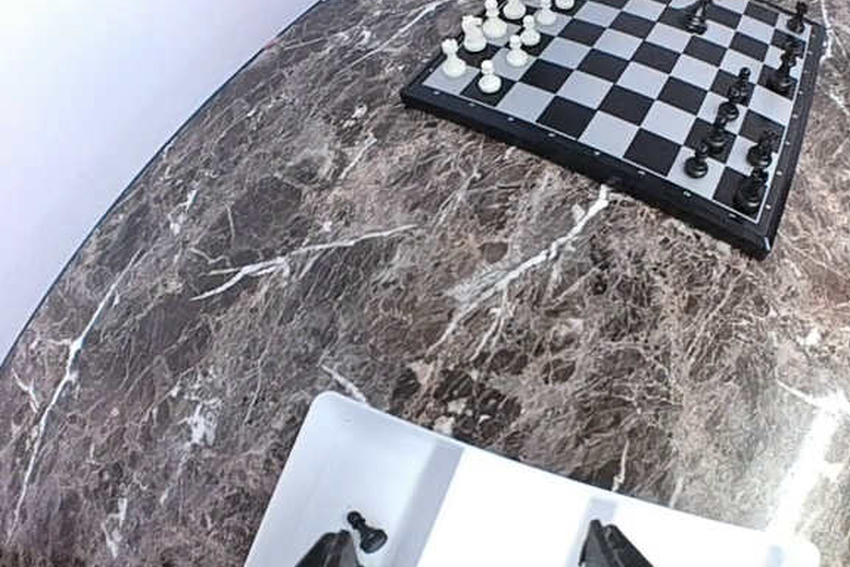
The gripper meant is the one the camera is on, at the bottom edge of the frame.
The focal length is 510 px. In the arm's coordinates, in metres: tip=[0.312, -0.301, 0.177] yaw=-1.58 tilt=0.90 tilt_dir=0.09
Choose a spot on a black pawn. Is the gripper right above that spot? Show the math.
Black pawn: pixel (371, 538)
Where the gripper would land: (512, 538)
Gap right in the picture: about -0.071 m
Gap up in the picture: about 0.000 m
Picture right, in the arm's axes = (cos(yaw), sin(yaw)) = (cos(-1.58), sin(-1.58)) = (-0.009, -1.000)
Picture up, in the arm's axes = (-sin(yaw), cos(yaw)) = (1.000, -0.009)
Move = gap right * picture right + gap up * picture up = -0.071 * (-0.009, -1.000) + 0.000 * (1.000, -0.009) = (0.001, 0.071) m
Target = tip + move = (0.312, -0.301) + (0.001, 0.071) = (0.313, -0.230) m
Length of the move = sqrt(0.001^2 + 0.071^2) = 0.071 m
Lined up (within 0.02 m)? 0.071 >= 0.02, so no
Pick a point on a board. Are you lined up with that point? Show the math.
Board: pixel (620, 92)
Where the gripper would land: (512, 538)
Gap right in the picture: about 0.097 m
Gap up in the picture: about 0.279 m
Picture right, in the arm's axes = (cos(yaw), sin(yaw)) = (cos(-1.58), sin(-1.58)) = (-0.009, -1.000)
Picture up, in the arm's axes = (-sin(yaw), cos(yaw)) = (1.000, -0.009)
Move = gap right * picture right + gap up * picture up = 0.097 * (-0.009, -1.000) + 0.279 * (1.000, -0.009) = (0.278, -0.100) m
Target = tip + move = (0.312, -0.301) + (0.278, -0.100) = (0.590, -0.401) m
Length of the move = sqrt(0.278^2 + (-0.100)^2) = 0.295 m
Lined up (within 0.02 m)? 0.295 >= 0.02, so no
